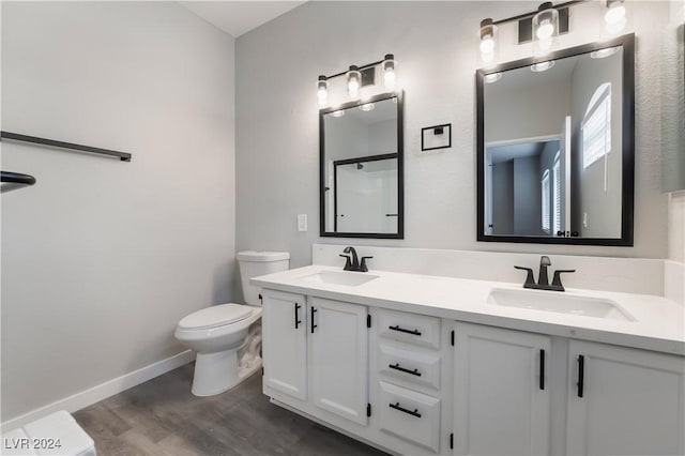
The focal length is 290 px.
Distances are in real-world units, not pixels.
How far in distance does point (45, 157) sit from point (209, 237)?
1058 millimetres

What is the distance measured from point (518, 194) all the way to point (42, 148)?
2.49 m

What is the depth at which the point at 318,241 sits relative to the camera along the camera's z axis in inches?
82.1

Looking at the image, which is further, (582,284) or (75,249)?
(75,249)

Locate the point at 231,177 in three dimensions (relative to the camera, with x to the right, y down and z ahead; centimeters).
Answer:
(-96, -44, 254)

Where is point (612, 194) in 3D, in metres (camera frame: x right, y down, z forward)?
(1.16, -0.15, 1.26)

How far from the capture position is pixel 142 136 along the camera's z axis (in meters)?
1.97

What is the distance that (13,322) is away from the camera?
1.47m

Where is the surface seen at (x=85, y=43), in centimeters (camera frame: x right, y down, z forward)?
(-150, -107, 170)

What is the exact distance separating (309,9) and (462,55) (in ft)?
3.99

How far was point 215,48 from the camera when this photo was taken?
2.39 metres

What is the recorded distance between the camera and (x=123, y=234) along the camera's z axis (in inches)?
73.9

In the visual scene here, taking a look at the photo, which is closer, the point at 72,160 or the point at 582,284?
the point at 582,284

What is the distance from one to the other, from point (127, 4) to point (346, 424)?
276 cm

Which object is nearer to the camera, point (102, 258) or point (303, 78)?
point (102, 258)

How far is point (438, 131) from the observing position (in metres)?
1.63

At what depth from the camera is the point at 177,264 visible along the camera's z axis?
85.6 inches

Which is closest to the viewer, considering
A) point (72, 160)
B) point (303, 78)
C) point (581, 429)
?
point (581, 429)

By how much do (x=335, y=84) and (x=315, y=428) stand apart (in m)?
2.10

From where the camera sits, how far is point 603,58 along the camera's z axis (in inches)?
50.1

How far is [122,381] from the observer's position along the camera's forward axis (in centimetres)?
188

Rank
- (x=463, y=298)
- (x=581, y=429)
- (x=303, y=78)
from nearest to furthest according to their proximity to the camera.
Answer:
(x=581, y=429) → (x=463, y=298) → (x=303, y=78)

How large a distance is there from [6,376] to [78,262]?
603 mm
